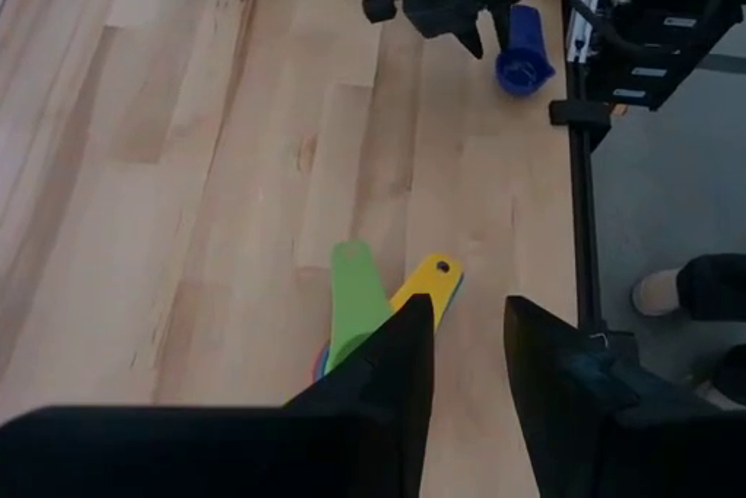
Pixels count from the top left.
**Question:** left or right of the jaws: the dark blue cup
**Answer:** Right

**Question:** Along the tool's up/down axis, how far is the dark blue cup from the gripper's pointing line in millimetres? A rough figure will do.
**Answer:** Up: 55 millimetres

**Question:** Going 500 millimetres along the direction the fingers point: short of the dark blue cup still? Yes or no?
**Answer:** No

